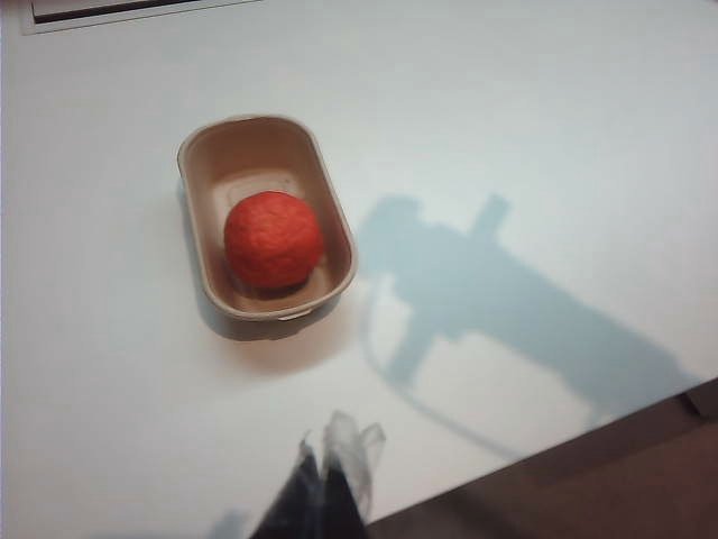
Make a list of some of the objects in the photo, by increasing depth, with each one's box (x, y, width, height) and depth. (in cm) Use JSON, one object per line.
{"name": "red ball", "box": [224, 191, 99, 96], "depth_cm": 36.4}
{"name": "brown plastic container", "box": [178, 116, 179, 205], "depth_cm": 45.3}

